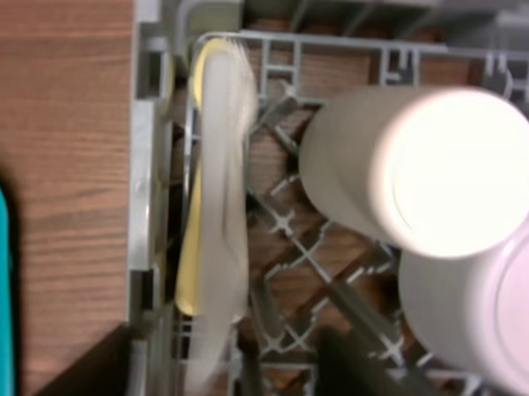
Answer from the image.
**Question:** In image terms, is the white cup at [420, 155] left of the end effector?
**Answer:** no

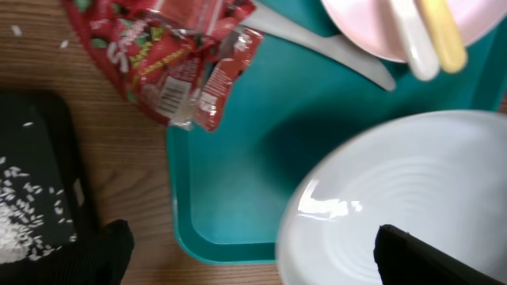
**Question:** In image terms, is the white utensil at [416, 40] left of the end effector?
**Answer:** no

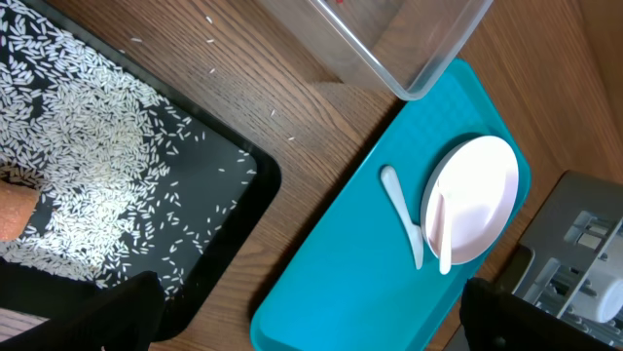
**Question:** In image terms, is the black tray at [42, 293] left of the end effector?
**Answer:** yes

